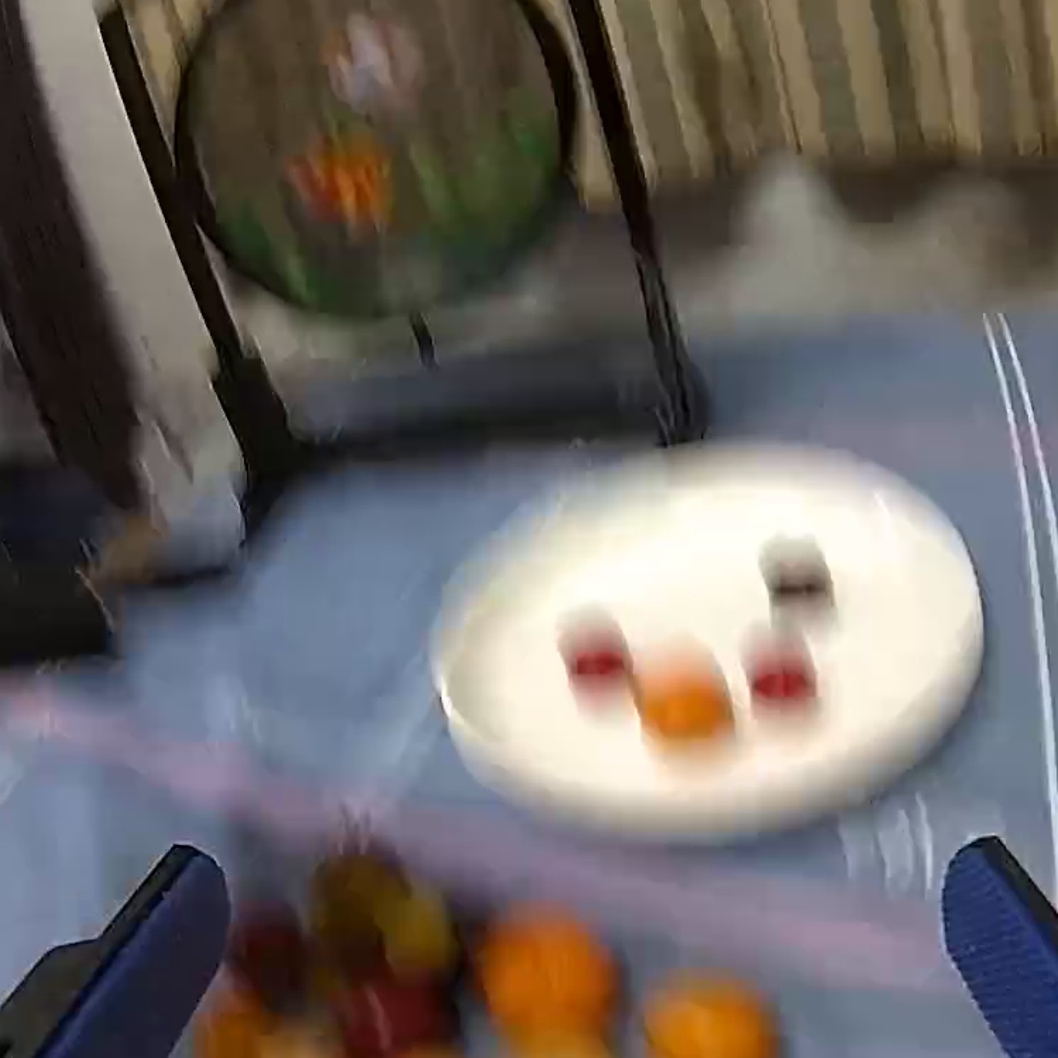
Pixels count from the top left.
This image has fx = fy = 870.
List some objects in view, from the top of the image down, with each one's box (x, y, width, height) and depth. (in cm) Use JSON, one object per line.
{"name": "white round plate", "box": [432, 446, 551, 393], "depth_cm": 49.0}
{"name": "dark red fruit", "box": [560, 619, 71, 71], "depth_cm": 40.5}
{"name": "dark red fruit", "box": [746, 640, 72, 70], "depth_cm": 36.2}
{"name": "orange fruit", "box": [633, 652, 102, 94], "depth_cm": 35.6}
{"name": "orange fruit", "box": [477, 907, 141, 140], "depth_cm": 26.4}
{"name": "dark red fruit", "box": [226, 911, 83, 100], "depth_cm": 30.6}

